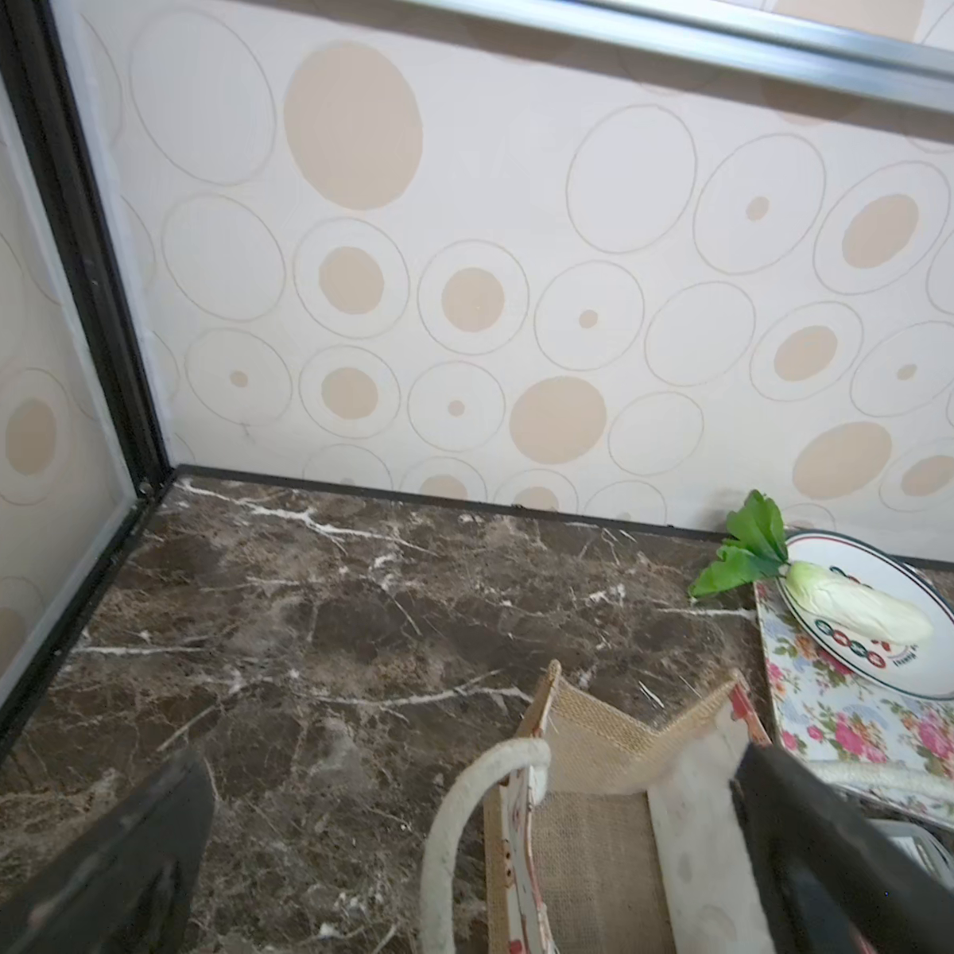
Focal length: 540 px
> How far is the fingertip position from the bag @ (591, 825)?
13.4 inches
